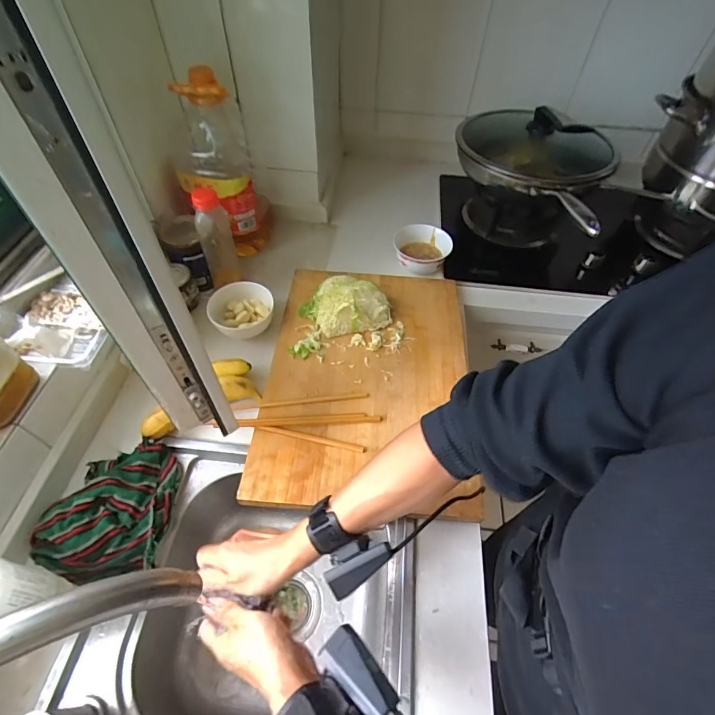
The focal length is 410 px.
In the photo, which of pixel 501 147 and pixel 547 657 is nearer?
pixel 547 657

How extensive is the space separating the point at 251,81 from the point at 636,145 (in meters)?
0.984

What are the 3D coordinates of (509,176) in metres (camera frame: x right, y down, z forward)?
(0.296, -0.353, 0.790)

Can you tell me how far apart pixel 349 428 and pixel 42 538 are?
41.3 centimetres

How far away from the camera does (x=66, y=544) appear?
1.644ft

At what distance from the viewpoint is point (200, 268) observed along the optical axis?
80.2cm

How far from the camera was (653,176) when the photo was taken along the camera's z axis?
89.9 cm

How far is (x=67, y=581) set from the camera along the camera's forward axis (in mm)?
501

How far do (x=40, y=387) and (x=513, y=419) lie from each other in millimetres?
607

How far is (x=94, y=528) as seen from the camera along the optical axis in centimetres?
51.0

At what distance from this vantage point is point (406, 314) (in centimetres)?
77.4

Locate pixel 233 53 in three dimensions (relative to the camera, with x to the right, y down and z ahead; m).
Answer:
(-0.228, -0.560, 0.746)

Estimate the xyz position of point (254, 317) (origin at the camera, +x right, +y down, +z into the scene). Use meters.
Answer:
(-0.192, -0.074, 0.754)

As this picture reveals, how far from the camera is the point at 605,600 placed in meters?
0.202

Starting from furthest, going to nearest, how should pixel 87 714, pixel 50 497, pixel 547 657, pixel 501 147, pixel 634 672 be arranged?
pixel 501 147 > pixel 50 497 > pixel 87 714 > pixel 547 657 > pixel 634 672

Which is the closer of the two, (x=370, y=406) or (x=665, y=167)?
(x=370, y=406)

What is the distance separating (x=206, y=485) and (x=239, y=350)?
25.3 centimetres

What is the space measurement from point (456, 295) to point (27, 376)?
2.336ft

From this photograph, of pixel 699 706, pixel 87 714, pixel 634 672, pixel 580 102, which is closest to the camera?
pixel 699 706

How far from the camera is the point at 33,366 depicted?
56.1 centimetres

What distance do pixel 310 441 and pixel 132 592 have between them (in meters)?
0.355

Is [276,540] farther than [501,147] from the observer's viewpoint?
No

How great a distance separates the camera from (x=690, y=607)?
0.552ft
